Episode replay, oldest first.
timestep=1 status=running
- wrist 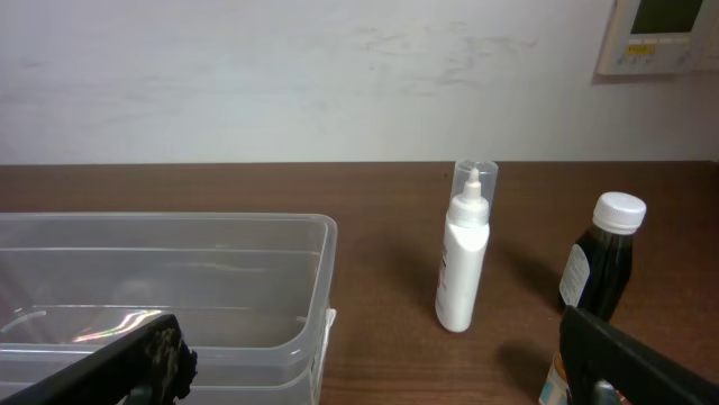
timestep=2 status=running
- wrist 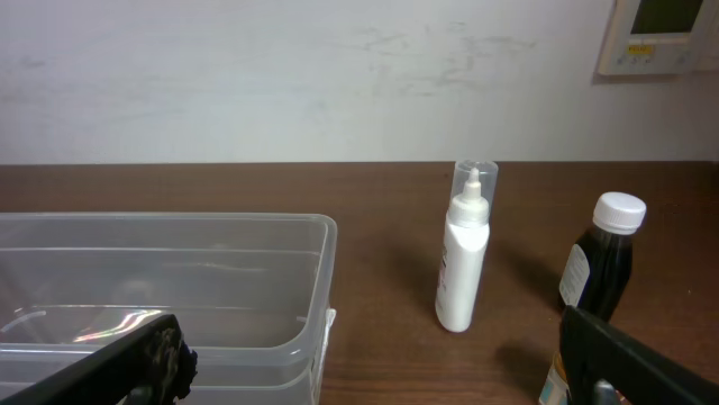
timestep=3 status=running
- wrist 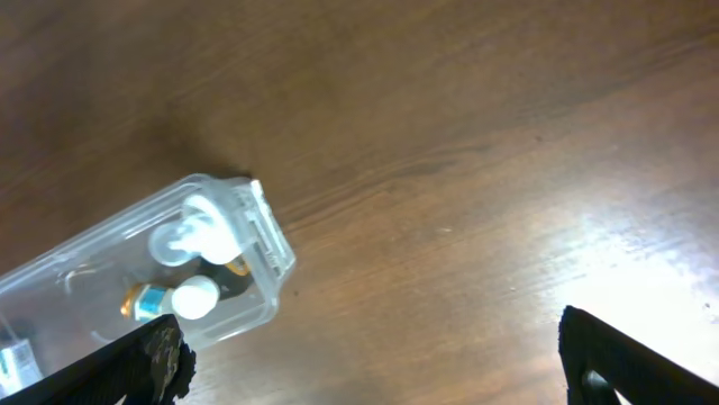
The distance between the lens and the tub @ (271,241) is 34 centimetres.
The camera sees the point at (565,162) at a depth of 34 centimetres.
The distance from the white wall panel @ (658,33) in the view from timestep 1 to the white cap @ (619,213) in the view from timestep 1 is 40 centimetres.
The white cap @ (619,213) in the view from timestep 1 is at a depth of 26 centimetres.
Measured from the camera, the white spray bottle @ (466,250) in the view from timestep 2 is 26 centimetres away.
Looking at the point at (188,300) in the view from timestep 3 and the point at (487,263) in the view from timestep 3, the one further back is the point at (487,263) in the view from timestep 3.
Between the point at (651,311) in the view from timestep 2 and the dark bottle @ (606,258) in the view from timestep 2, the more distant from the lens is the point at (651,311) in the view from timestep 2.
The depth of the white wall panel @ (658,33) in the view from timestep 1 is 50 centimetres.
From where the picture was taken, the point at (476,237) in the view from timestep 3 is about 36 centimetres away.
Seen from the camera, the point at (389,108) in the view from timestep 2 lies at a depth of 58 centimetres.
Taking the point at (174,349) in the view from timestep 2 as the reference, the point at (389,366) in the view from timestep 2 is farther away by 20 centimetres.
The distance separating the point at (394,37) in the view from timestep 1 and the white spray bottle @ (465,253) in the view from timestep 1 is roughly 39 centimetres.
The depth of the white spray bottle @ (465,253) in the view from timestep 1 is 26 centimetres.
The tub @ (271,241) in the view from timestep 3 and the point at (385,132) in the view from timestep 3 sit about 15 centimetres from each other.
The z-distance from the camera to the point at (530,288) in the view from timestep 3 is 36 centimetres.
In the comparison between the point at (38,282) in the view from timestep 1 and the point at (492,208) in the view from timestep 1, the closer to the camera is the point at (38,282) in the view from timestep 1.
